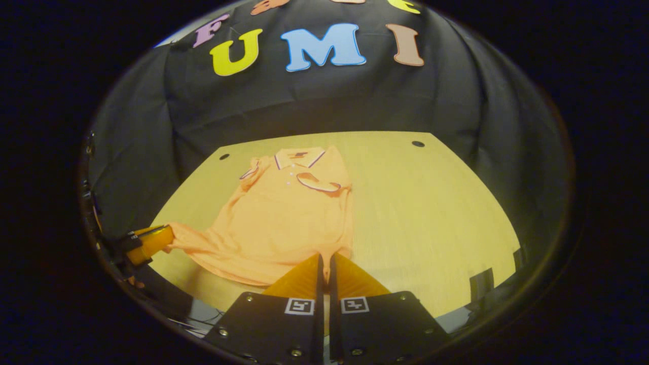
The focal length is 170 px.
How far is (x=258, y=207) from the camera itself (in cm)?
35.9

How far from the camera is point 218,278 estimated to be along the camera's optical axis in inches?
8.06

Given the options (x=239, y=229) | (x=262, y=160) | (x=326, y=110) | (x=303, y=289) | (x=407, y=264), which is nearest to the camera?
(x=303, y=289)

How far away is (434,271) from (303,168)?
1.439 feet

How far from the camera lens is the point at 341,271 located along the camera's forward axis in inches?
4.32

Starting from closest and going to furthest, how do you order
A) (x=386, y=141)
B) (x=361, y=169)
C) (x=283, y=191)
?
1. (x=283, y=191)
2. (x=361, y=169)
3. (x=386, y=141)

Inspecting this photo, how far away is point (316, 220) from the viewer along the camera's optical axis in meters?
0.323

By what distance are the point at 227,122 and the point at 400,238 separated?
3.033 feet

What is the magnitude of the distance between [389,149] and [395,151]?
24 mm

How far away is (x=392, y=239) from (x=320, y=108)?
641mm

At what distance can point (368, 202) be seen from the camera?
34.9 cm

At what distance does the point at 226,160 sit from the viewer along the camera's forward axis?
1.932 feet

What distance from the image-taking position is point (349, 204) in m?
0.347

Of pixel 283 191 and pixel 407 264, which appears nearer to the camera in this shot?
pixel 407 264

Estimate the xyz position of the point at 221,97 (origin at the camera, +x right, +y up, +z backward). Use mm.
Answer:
(-536, 526, -583)

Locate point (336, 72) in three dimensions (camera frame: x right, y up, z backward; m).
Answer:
(0.048, 0.546, -0.523)

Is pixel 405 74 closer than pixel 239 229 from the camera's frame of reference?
No

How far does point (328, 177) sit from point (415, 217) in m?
0.231

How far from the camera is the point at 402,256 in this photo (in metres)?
0.238

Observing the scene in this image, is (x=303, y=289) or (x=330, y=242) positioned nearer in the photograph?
(x=303, y=289)

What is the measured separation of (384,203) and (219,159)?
67.9 centimetres

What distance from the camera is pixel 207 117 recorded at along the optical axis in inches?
25.33

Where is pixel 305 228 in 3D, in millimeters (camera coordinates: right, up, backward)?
(-39, -93, -310)
